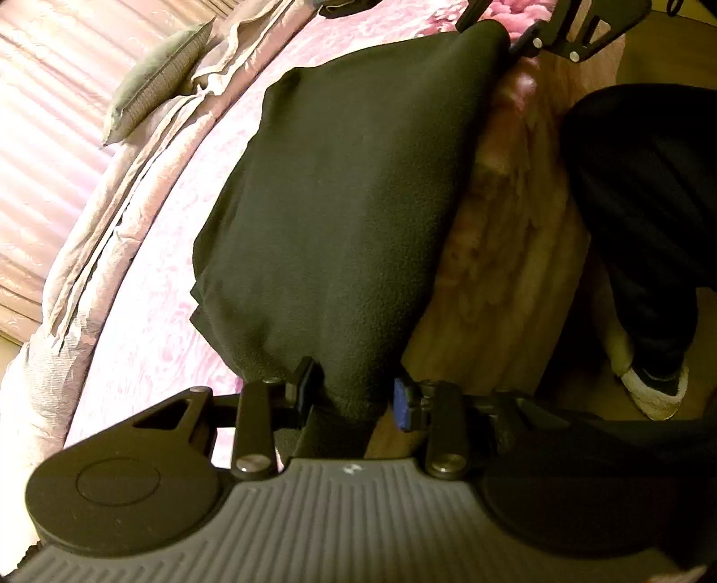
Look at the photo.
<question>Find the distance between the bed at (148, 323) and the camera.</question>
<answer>0.416 meters</answer>
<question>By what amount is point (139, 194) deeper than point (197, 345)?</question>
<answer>0.327 meters</answer>
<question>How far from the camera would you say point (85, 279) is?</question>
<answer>0.585 meters</answer>
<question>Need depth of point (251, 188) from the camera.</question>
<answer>0.265 meters</answer>
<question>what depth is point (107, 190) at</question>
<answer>0.599 meters</answer>
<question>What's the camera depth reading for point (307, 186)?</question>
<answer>0.220 meters</answer>
